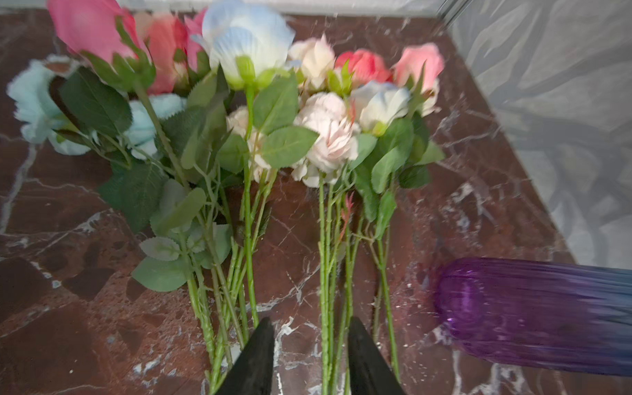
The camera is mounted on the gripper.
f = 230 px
Depth to the spot at pixel (233, 367), please. In inches, please. Tell me briefly.
Answer:
I'd say 2.6 in.
Please determine how far apart the spot at pixel (468, 201) and the spot at pixel (522, 361) are. In inches, please. Tell me briefly.
Answer:
About 8.0 in apart.
What's the z-distance of the spot at pixel (356, 46) from the camera, in inches? Tell me briefly.
Answer:
I'd estimate 15.1 in.
Which of these two is further from the camera: the spot at pixel (492, 305), the spot at pixel (468, 201)? Tell me briefly.
Answer:
The spot at pixel (468, 201) is further away.
Depth reading at the spot at pixel (522, 361), in inches? Tell me briefly.
Answer:
Maybe 8.9 in.
Who's closer to the camera, the spot at pixel (307, 91) or the spot at pixel (497, 170)? Tell me briefly.
Answer:
I'd say the spot at pixel (307, 91).
